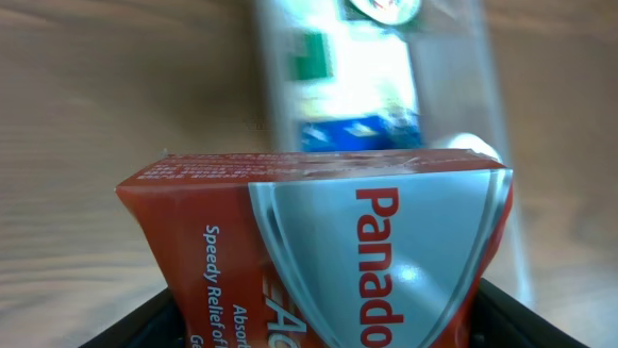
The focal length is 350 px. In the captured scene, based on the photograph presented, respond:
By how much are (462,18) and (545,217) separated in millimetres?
214

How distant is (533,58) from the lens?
1.139ft

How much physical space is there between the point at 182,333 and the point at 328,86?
0.18 metres

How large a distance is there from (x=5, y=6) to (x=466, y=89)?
0.37m

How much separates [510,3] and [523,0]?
0.02 meters

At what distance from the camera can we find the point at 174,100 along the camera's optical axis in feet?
0.85

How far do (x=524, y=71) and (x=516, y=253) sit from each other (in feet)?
0.60

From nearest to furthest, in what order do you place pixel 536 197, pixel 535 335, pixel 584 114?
pixel 535 335, pixel 536 197, pixel 584 114

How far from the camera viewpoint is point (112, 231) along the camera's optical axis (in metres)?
0.24

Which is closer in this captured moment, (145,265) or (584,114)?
(145,265)

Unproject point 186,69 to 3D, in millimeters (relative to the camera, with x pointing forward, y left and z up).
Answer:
(262, 92, 79)

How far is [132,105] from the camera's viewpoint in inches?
9.88

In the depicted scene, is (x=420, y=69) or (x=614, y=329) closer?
(x=420, y=69)

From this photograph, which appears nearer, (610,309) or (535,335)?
(535,335)

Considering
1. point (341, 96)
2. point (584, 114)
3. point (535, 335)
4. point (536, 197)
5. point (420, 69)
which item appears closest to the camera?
point (535, 335)

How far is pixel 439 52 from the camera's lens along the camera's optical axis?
319 millimetres

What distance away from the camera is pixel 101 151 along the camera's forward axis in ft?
0.80

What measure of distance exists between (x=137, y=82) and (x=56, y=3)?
0.07 meters

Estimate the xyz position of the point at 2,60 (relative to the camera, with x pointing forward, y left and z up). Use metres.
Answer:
(0.233, 0.203, 0.076)

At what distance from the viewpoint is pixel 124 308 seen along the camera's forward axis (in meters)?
0.24

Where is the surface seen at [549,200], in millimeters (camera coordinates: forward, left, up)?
(339, -244, -27)

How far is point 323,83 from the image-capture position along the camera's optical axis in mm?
229

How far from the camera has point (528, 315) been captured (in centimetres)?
6.7
